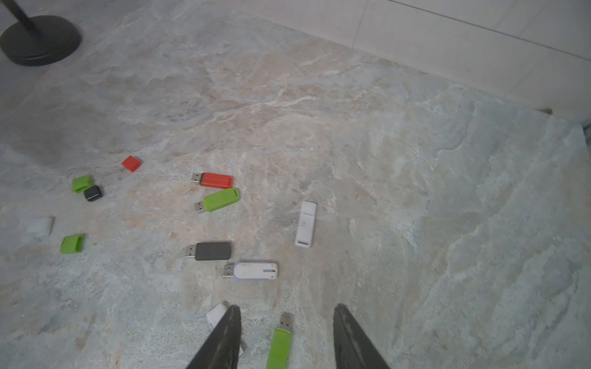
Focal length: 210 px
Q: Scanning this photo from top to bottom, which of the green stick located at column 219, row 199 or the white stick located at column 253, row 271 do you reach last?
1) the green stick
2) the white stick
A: 2) the white stick
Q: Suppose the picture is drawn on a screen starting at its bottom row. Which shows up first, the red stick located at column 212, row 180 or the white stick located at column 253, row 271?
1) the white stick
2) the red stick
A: 1) the white stick
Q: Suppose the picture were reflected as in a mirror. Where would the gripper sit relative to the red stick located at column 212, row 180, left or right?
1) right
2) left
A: 2) left
